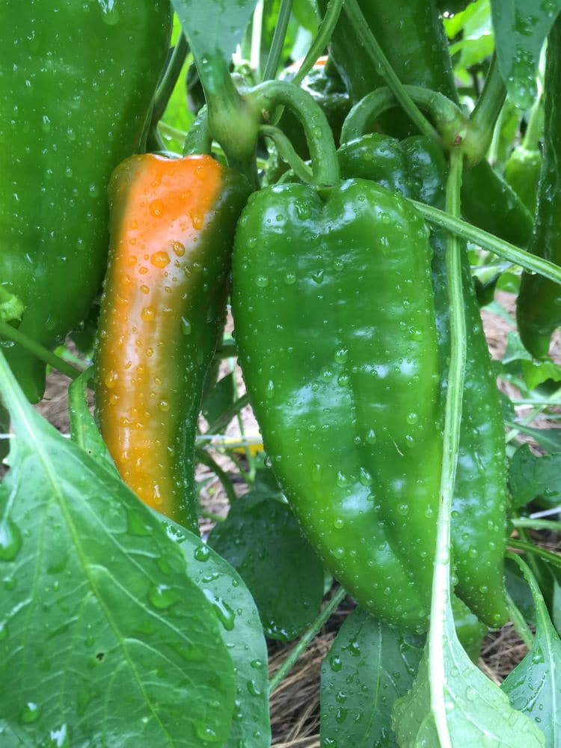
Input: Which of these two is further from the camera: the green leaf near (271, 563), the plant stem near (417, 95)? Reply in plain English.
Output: The green leaf lies farther out.
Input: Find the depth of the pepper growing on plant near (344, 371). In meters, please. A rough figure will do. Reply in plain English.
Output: 0.29 m, roughly.
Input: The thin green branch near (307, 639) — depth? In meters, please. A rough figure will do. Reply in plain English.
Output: The thin green branch near (307, 639) sits about 0.36 m away.
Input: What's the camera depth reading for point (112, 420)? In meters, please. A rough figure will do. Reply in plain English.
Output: 0.30 m.
